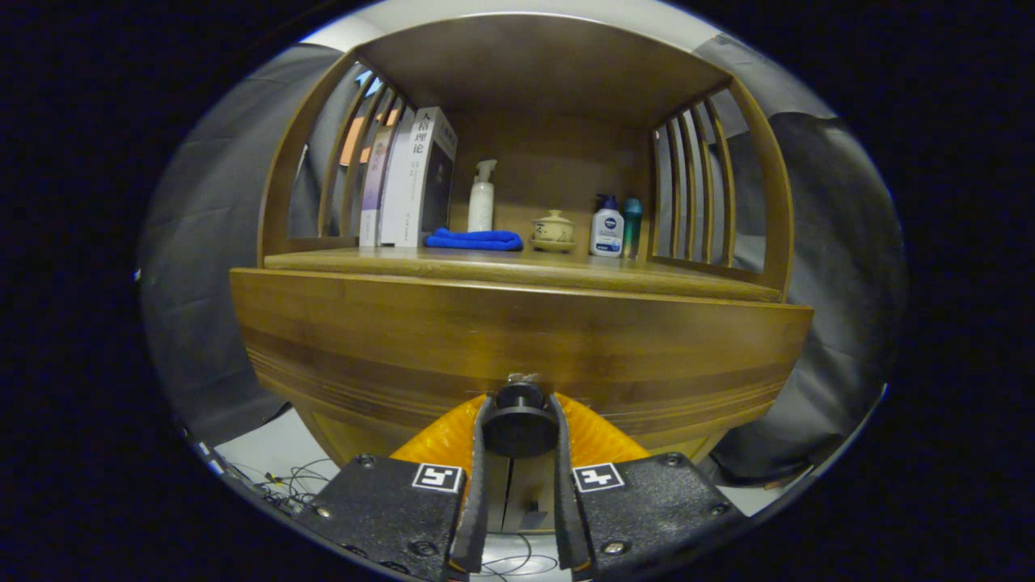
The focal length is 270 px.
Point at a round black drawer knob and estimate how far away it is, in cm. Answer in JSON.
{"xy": [518, 422], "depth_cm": 11.9}
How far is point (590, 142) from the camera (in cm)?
46.7
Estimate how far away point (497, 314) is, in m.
0.160
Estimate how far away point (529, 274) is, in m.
0.167
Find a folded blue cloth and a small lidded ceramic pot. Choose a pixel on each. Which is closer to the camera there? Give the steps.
Folded blue cloth: at (475, 238), depth ≈ 37.1 cm
Small lidded ceramic pot: at (554, 230), depth ≈ 44.0 cm
Comparison: 37.1 < 44.0
Answer: folded blue cloth
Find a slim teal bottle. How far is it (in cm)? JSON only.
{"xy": [631, 222], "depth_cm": 49.2}
